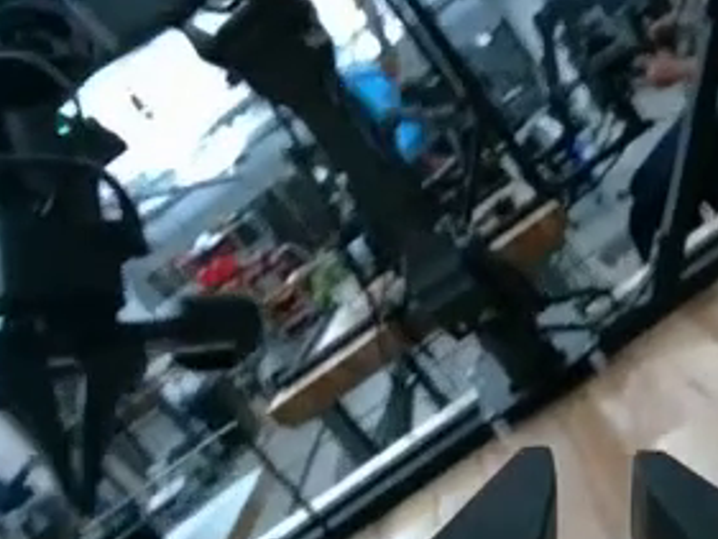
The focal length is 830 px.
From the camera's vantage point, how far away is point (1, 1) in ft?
1.63

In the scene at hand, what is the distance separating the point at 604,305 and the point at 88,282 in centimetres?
49.5

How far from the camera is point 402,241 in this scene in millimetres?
727

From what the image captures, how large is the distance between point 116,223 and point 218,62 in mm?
294

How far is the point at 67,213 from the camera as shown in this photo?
17.53 inches

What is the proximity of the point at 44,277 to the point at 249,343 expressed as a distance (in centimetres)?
9.9

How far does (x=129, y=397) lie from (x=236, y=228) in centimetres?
385.7

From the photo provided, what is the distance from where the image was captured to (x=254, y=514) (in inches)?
19.30

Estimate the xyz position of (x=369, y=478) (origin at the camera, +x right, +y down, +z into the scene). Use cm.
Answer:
(1.1, 21.0, 83.2)

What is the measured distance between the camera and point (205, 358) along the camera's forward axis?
46.2 centimetres

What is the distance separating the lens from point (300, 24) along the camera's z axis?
0.70m

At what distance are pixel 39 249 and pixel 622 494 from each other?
0.36 metres

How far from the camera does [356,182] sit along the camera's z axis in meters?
0.72

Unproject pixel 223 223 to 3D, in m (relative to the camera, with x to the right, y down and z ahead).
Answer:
(-0.632, -0.213, 4.284)

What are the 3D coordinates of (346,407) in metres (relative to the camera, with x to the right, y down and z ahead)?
(-0.025, 0.318, 1.930)

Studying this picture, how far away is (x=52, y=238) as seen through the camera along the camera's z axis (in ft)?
1.41

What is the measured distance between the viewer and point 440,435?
80.9cm

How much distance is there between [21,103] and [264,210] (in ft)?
12.44
